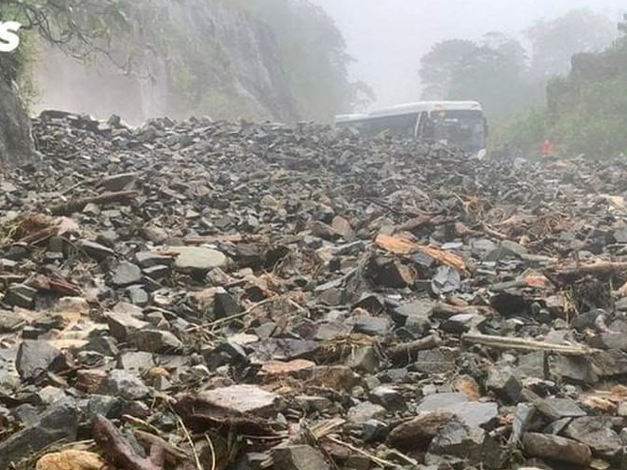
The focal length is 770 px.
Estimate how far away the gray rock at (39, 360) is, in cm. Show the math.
Endpoints: (15, 359), (64, 359)
True size ≈ 28.3 cm
Apparent size = 64 - 15 = 49 px
Depth = focal length · true size / apparent size = 770 · 28.3 / 49 = 444.7 cm
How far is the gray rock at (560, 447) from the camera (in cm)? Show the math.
Endpoints: (521, 442), (591, 456)
True size ≈ 32.8 cm
Apparent size = √((591 - 521)² + (456 - 442)²) = 71 px
Depth = focal length · true size / apparent size = 770 · 32.8 / 71 = 355.7 cm
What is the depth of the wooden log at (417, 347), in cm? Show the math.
Endpoints: (387, 356), (442, 341)
True size ≈ 36.6 cm
Apparent size = √((442 - 387)² + (356 - 341)²) = 57 px
Depth = focal length · true size / apparent size = 770 · 36.6 / 57 = 494.4 cm
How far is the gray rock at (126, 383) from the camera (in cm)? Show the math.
Endpoints: (104, 379), (151, 392)
True size ≈ 25.5 cm
Apparent size = √((151 - 104)² + (392 - 379)²) = 49 px
Depth = focal length · true size / apparent size = 770 · 25.5 / 49 = 400.7 cm
